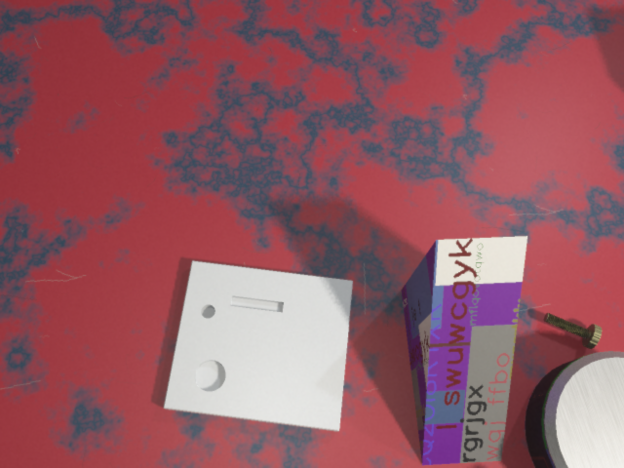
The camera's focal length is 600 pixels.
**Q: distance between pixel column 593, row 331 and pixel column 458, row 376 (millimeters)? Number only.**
96

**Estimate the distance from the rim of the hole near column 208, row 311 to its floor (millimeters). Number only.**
7

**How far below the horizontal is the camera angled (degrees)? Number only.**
69

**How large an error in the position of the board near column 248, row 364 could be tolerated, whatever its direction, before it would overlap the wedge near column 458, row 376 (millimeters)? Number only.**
30

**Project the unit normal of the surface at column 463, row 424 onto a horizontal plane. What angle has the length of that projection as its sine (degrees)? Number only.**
41

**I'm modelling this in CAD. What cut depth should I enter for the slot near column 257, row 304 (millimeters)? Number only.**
3

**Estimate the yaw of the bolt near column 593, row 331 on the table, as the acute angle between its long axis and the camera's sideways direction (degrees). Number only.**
24

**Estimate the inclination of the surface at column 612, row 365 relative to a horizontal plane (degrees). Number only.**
0

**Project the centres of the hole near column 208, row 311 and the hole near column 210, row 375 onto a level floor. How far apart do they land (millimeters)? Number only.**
36

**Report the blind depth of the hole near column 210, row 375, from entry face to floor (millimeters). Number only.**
5

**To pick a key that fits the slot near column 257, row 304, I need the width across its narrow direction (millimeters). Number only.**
6

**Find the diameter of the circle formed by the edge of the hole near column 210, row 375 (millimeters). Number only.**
17

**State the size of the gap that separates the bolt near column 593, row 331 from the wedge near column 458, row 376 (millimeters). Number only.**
37

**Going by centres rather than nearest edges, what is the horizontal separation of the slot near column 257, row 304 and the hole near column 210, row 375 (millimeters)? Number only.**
48

